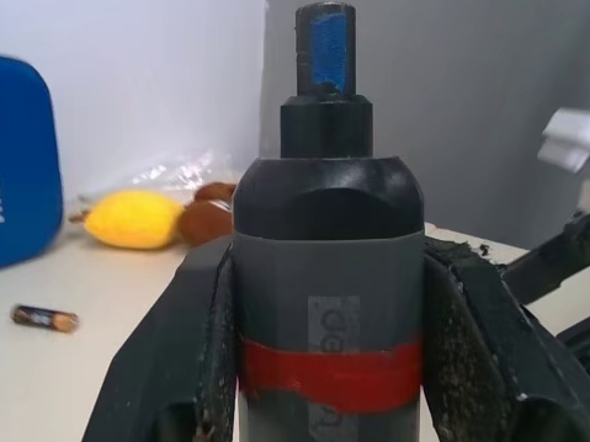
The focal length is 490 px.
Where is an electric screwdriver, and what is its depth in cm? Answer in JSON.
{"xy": [328, 241], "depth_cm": 7.5}
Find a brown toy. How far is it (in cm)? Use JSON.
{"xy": [205, 219], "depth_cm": 50.1}
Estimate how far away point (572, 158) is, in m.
0.197
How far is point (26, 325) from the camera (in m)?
0.379
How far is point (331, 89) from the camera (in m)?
0.084
